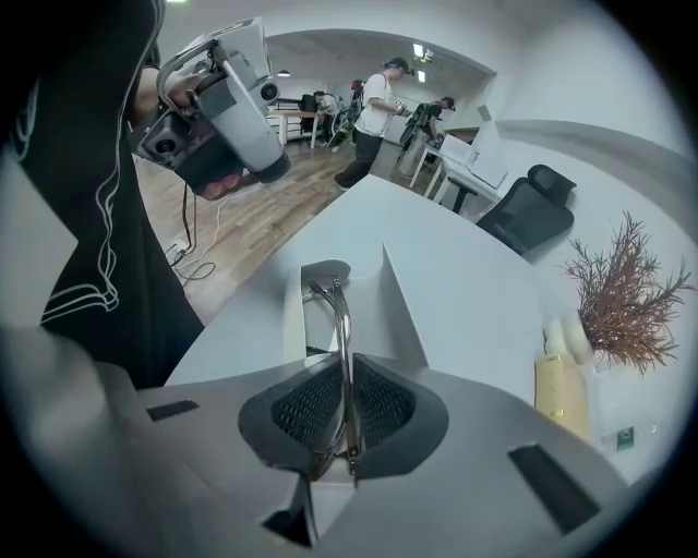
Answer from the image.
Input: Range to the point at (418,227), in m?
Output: 0.284
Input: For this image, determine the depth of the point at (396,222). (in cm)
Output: 27.4
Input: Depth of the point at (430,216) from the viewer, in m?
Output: 0.327
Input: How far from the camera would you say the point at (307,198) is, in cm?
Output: 168.0
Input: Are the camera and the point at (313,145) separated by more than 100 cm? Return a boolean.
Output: True
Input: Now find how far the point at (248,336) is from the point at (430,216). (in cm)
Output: 37.8
